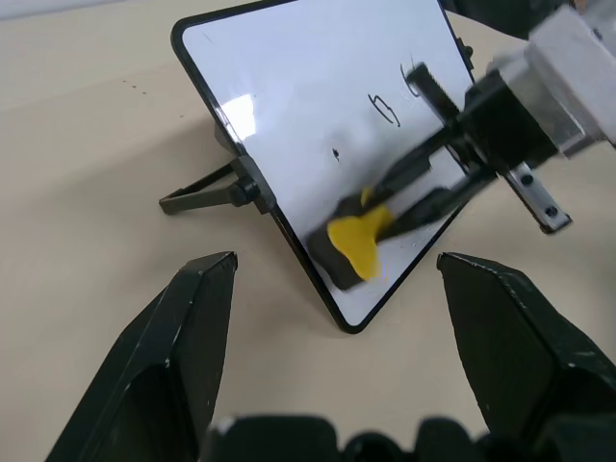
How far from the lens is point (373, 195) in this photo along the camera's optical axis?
218 mm

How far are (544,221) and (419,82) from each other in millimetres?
99

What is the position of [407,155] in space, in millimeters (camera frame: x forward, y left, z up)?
(211, -55, 43)

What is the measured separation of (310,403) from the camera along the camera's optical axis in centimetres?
19.6

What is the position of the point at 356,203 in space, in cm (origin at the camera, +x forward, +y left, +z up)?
(22.5, -2.9, 1.7)

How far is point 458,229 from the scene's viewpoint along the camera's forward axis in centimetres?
29.5

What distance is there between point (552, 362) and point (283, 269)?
0.195 meters

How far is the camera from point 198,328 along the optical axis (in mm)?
70

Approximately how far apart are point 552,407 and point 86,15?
58.6 centimetres

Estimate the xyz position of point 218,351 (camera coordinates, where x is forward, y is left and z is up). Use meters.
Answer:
(0.083, 0.020, -0.026)

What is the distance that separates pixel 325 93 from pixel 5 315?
0.224 meters

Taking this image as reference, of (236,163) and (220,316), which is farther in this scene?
(236,163)

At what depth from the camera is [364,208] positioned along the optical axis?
221mm

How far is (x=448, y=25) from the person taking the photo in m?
0.333

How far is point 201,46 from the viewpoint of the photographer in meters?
0.190

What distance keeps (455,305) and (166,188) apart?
0.238 meters

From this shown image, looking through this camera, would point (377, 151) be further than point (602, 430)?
Yes

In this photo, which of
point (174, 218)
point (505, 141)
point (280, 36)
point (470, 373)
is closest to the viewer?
point (470, 373)

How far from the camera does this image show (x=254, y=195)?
192 millimetres

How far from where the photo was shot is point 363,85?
257mm

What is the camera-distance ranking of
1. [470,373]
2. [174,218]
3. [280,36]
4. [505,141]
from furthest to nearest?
[174,218] > [280,36] > [505,141] > [470,373]

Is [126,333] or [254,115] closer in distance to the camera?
[126,333]

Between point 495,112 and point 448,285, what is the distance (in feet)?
0.377
